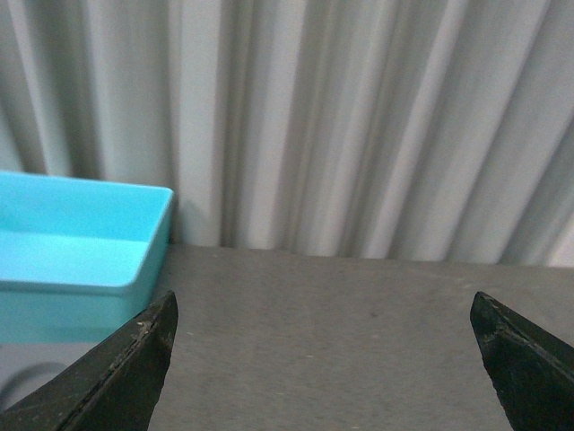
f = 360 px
range to point (451, 294) - 60.7 cm
Distance (point (451, 294), point (429, 115)) - 30.0 cm
depth of point (100, 384) - 6.6 cm
depth at point (408, 232) - 68.1 cm
